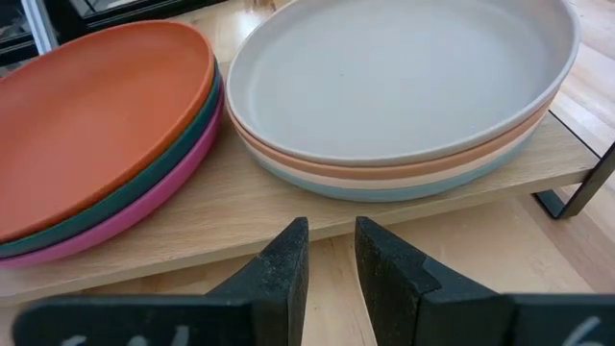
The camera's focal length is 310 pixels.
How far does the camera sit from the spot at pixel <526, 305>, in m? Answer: 0.036m
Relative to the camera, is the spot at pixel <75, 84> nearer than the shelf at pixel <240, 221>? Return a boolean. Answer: False
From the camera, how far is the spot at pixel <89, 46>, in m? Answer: 0.253m
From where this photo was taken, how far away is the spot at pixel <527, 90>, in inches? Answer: 6.1in
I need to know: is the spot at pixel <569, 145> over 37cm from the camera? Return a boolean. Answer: False
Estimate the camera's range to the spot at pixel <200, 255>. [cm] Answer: 16.5cm
